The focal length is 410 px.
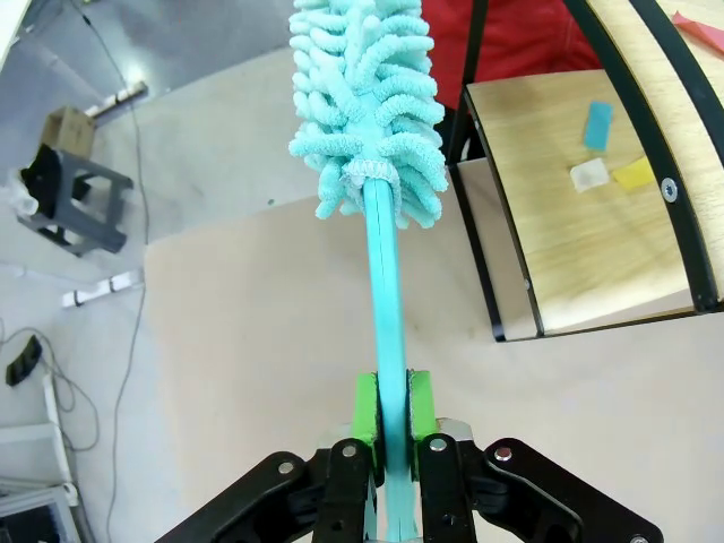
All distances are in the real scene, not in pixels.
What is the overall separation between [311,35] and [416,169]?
6.6cm

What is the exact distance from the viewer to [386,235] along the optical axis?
137 mm

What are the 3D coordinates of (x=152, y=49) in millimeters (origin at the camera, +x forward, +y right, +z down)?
(1718, -1143, -1214)

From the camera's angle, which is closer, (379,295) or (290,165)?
(379,295)

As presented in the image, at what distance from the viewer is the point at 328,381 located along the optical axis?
1.402 feet

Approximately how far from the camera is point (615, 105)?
27.9 centimetres

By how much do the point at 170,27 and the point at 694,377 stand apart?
2.48 metres

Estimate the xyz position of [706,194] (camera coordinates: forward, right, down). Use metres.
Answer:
(0.088, 0.098, -0.025)

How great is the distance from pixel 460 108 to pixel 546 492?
0.32m

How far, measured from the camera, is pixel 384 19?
138 millimetres

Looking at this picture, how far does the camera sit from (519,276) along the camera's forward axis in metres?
0.42

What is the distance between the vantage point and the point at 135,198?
1533 mm

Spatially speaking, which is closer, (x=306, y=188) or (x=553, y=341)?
(x=553, y=341)

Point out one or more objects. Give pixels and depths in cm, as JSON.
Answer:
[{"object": "teal duster", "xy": [368, 102], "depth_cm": 13.5}]

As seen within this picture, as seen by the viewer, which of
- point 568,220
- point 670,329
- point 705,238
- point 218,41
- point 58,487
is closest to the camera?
point 705,238

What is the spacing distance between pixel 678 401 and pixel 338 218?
1.519 feet

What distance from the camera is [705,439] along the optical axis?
36.0 cm

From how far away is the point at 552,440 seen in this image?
390 millimetres
